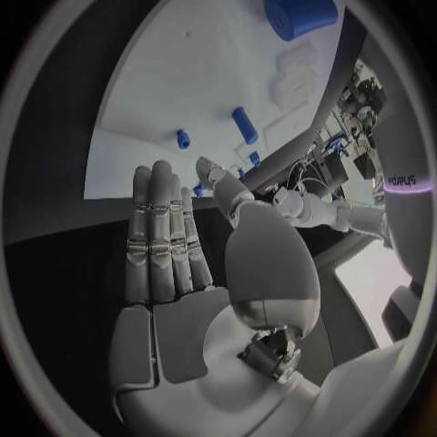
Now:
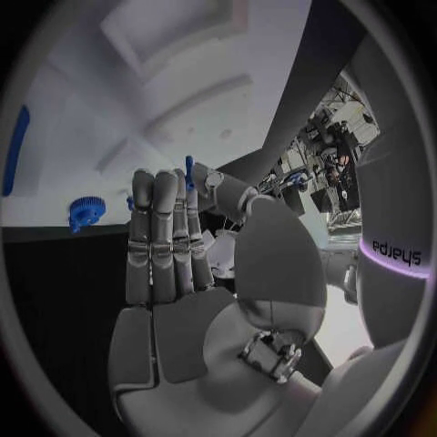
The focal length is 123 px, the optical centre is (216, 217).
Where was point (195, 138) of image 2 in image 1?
[280, 130]
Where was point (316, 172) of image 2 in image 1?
[355, 135]
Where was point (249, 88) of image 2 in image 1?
[306, 103]
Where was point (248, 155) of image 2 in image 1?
[300, 133]
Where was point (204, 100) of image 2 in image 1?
[289, 113]
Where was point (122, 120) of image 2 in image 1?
[258, 124]
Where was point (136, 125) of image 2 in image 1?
[261, 126]
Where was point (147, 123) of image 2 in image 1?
[266, 125]
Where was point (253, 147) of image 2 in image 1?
[304, 128]
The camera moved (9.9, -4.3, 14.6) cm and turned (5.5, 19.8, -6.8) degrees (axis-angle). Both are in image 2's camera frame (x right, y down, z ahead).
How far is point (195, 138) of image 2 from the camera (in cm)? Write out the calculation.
Same point in image 1: (280, 130)
Lens distortion: too large to triangulate
Depth by eye: about 13.9 cm
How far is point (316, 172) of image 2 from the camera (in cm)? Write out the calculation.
Same point in image 1: (355, 135)
Lens distortion: too large to triangulate
Depth by eye: about 176.5 cm
